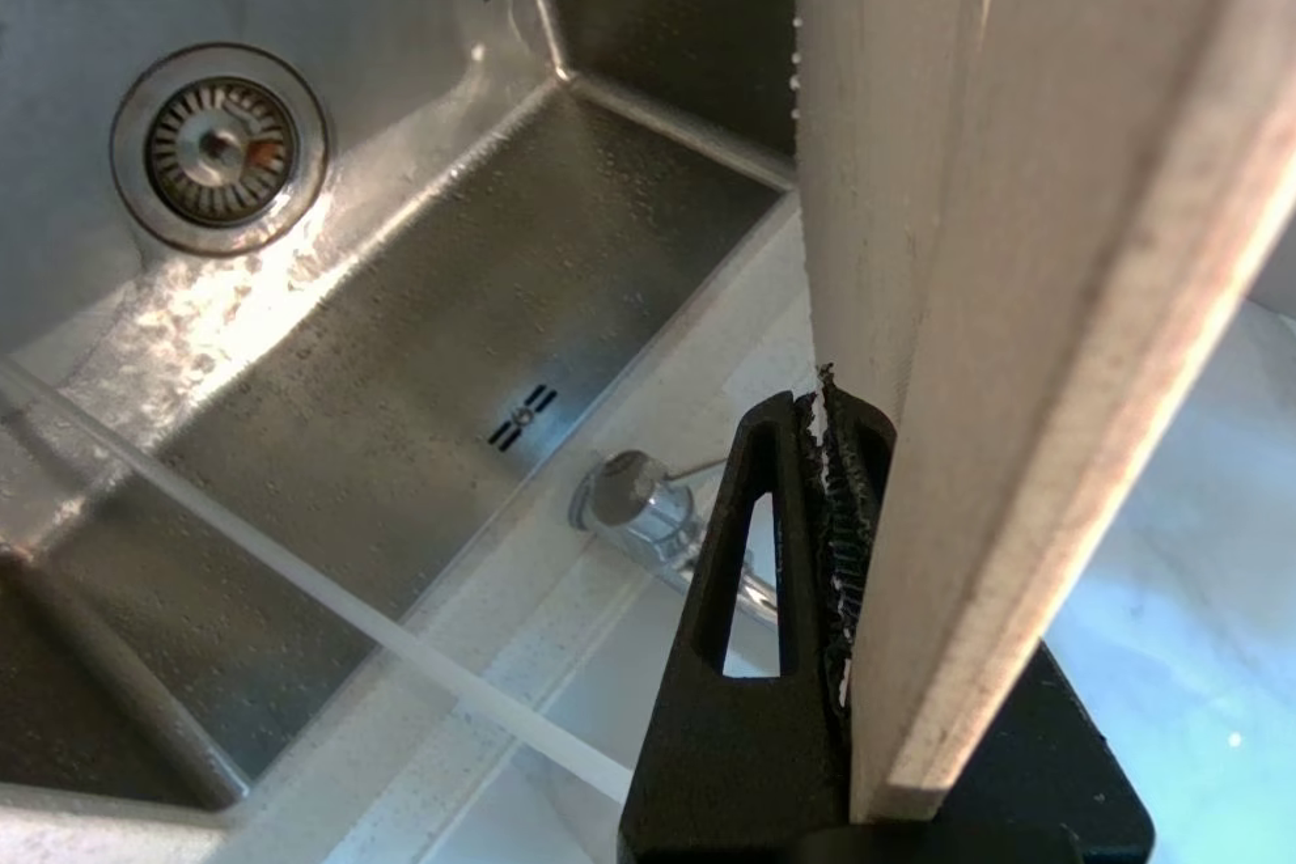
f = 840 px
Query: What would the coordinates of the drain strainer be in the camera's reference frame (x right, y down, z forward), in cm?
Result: (-28.6, -16.6, 45.8)
